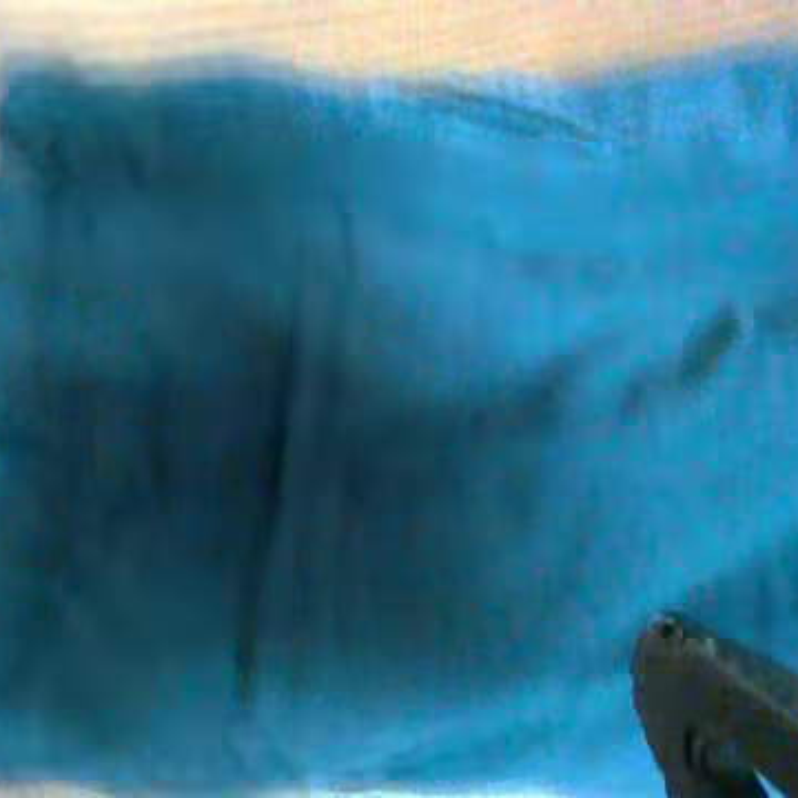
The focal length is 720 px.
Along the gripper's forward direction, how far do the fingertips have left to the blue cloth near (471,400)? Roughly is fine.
The gripper's remaining advance to be level with the blue cloth near (471,400) is 15 centimetres.
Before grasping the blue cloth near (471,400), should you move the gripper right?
Yep.
